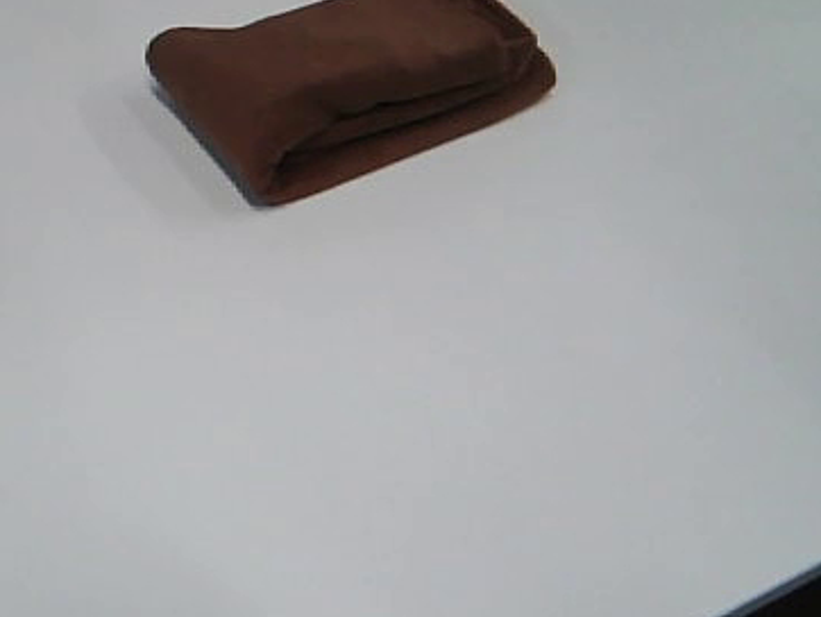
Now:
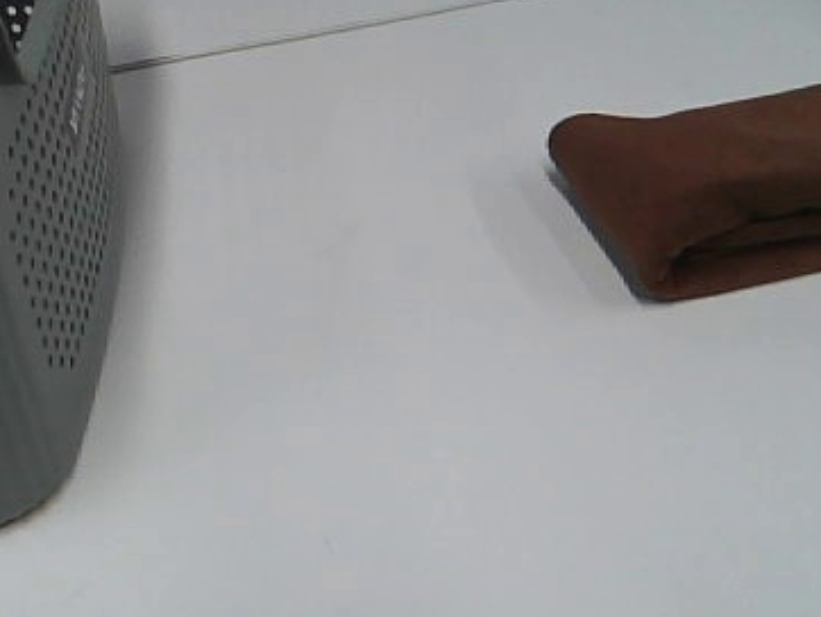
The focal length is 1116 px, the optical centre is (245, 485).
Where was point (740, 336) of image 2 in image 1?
[346, 229]
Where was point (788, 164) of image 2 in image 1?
[360, 64]
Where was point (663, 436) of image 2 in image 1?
[295, 333]
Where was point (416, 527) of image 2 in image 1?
[86, 459]
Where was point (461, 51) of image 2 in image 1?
out of view
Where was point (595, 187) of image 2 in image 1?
[196, 101]
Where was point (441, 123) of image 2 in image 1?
[39, 47]
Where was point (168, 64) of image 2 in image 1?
out of view
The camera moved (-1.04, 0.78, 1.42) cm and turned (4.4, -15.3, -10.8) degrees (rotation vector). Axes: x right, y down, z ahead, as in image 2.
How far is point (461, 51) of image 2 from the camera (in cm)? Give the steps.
Match in image 1: out of view, so can't triangulate
Depth ≈ 67.6 cm
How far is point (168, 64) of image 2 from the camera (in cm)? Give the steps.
Match in image 1: out of view, so can't triangulate
Depth ≈ 70.4 cm
